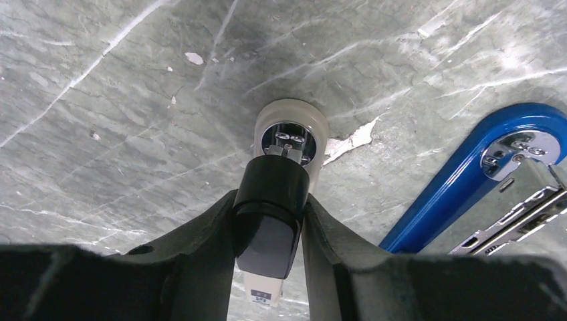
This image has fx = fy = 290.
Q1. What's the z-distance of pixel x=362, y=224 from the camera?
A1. 184 mm

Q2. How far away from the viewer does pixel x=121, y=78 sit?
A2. 149 mm

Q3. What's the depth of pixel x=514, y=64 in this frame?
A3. 110 mm

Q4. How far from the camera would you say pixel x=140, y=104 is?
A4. 158 mm

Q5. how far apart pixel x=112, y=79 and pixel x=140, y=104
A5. 18 mm

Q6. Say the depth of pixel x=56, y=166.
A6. 209 mm

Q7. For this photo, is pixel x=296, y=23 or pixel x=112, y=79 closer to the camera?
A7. pixel x=296, y=23

